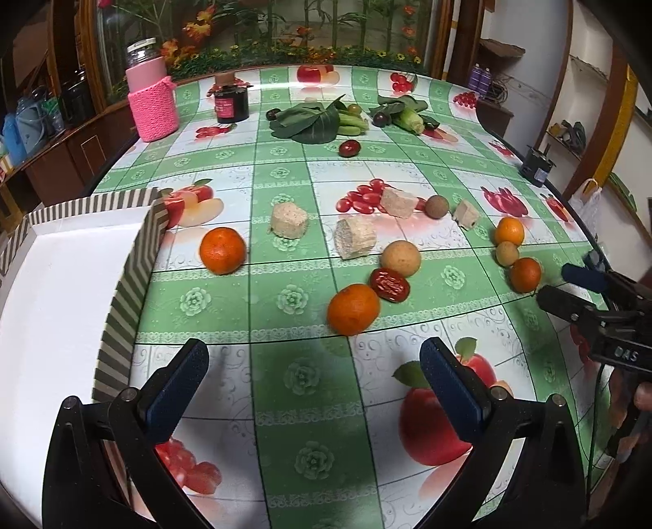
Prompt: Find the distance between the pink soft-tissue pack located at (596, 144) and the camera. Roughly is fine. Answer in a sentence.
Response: This image doesn't seem to have a pink soft-tissue pack in it.

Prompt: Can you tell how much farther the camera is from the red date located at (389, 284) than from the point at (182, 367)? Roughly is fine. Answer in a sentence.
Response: It's 7 cm farther away.

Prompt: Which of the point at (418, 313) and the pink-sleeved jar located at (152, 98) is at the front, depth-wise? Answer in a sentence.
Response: It's the point at (418, 313).

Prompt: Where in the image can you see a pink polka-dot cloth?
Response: This photo doesn't show any pink polka-dot cloth.

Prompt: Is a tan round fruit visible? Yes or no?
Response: yes

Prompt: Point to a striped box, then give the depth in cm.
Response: (135, 261), 14 cm

